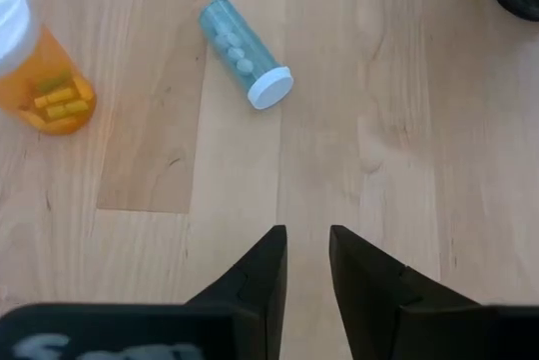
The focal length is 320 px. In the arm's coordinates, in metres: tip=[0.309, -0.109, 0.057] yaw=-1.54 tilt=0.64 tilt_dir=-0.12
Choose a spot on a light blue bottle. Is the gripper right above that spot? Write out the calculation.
Light blue bottle: at (267, 80)
Where the gripper would land: (282, 249)
Error right in the image ≈ -0.011 m
Error up in the image ≈ 0.083 m
Image right, in the arm's axes = (cos(yaw), sin(yaw)) = (cos(-1.54), sin(-1.54)) = (0.031, -1.000)
Image up, in the arm's axes = (-sin(yaw), cos(yaw)) = (1.000, 0.031)
Move = error right * image right + error up * image up = -0.011 * (0.031, -1.000) + 0.083 * (1.000, 0.031) = (0.083, 0.014) m
Target = tip + move = (0.309, -0.109) + (0.083, 0.014) = (0.392, -0.095) m
Length of the move = sqrt(0.083^2 + 0.014^2) = 0.084 m
Lined up (within 0.02 m)? 0.084 >= 0.02, so no
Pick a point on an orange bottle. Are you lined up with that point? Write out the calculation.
Orange bottle: at (16, 69)
Where the gripper would land: (282, 249)
Error right in the image ≈ -0.107 m
Error up in the image ≈ 0.060 m
Image right, in the arm's axes = (cos(yaw), sin(yaw)) = (cos(-1.54), sin(-1.54)) = (0.031, -1.000)
Image up, in the arm's axes = (-sin(yaw), cos(yaw)) = (1.000, 0.031)
Move = error right * image right + error up * image up = -0.107 * (0.031, -1.000) + 0.060 * (1.000, 0.031) = (0.057, 0.109) m
Target = tip + move = (0.309, -0.109) + (0.057, 0.109) = (0.366, 0.000) m
Length of the move = sqrt(0.057^2 + 0.109^2) = 0.123 m
Lined up (within 0.02 m)? 0.123 >= 0.02, so no
